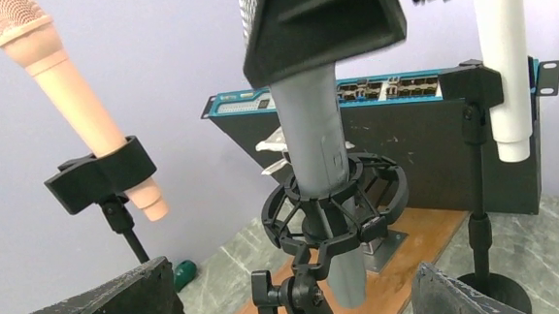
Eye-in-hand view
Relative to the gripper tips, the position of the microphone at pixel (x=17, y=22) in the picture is higher.
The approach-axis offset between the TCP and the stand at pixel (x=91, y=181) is 8.1in.
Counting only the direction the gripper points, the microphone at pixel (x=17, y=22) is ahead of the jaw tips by 9.7in.
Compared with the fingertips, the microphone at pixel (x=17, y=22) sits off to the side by 9.0in to the left.
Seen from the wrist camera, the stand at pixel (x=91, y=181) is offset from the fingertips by 8.3in to the left.
